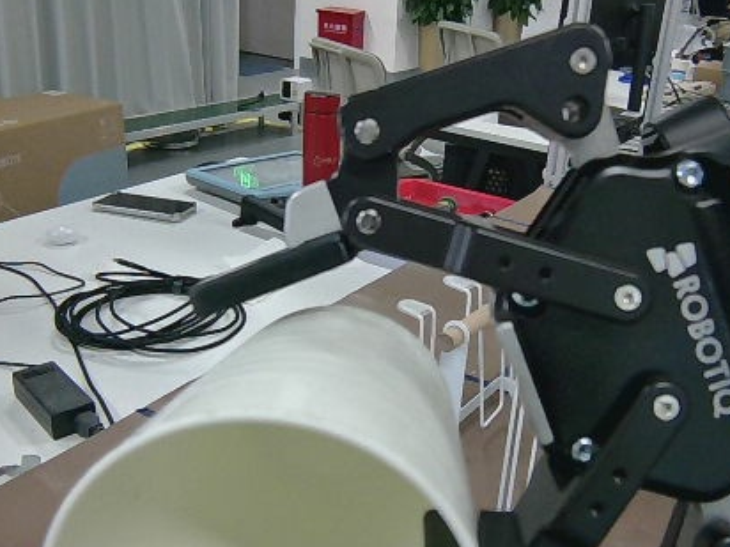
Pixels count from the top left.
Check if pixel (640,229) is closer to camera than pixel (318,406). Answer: No
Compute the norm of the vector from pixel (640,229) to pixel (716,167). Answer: roughly 20 mm
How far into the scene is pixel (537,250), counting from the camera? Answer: 170 mm or so.
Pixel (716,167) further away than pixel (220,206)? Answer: No
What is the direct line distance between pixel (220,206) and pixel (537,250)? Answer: Looks like 1364 mm.
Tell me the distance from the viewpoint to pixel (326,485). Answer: The camera is 207 mm from pixel (326,485).
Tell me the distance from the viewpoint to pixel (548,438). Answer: It's about 182 mm away.
